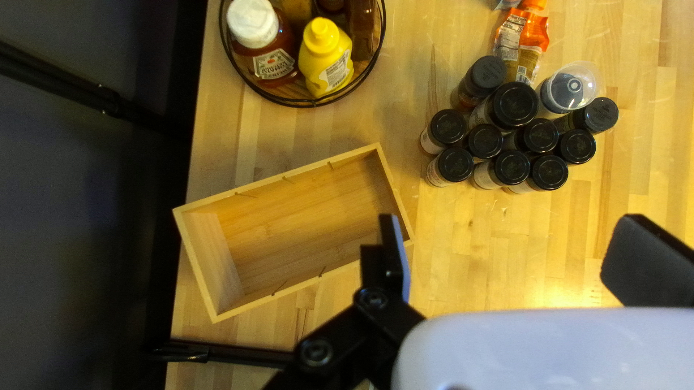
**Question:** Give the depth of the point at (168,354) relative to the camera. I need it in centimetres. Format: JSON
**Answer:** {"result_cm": 53.7}

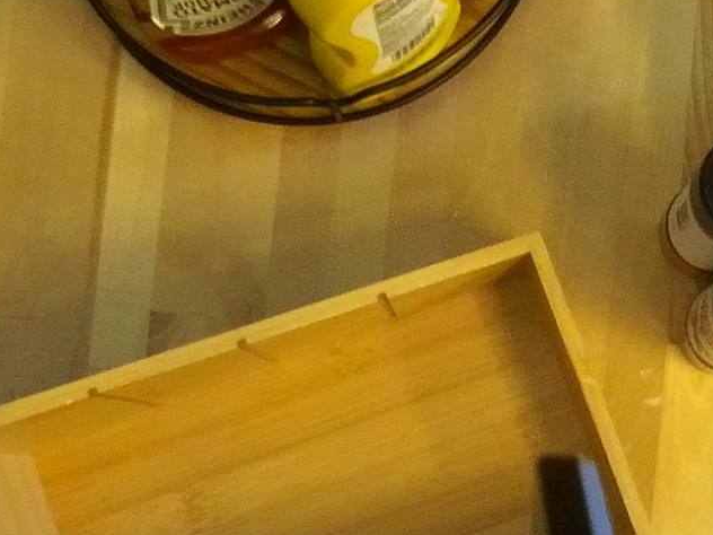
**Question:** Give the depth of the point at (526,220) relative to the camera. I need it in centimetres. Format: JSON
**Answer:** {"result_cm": 58.5}

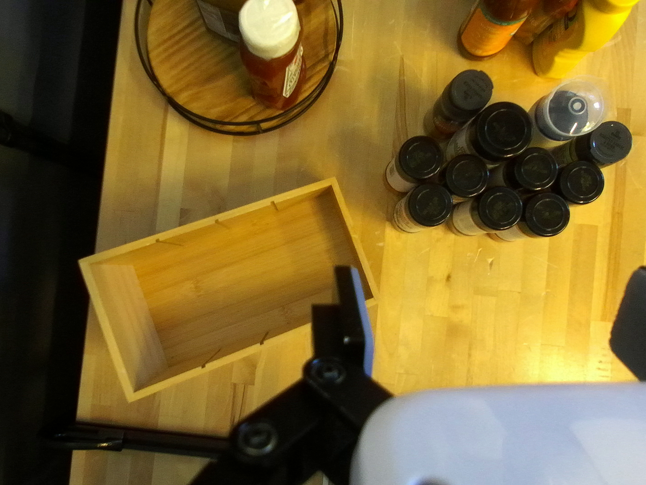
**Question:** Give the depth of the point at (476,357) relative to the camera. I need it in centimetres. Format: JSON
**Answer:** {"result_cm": 57.8}

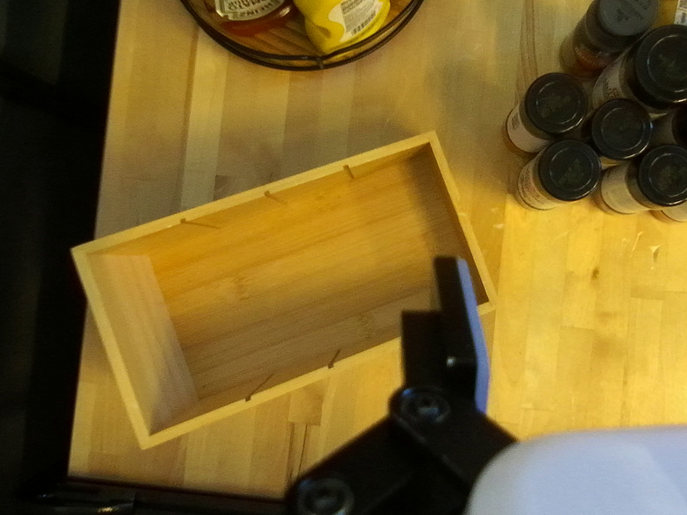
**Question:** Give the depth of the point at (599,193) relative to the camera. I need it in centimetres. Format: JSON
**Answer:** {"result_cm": 53.3}

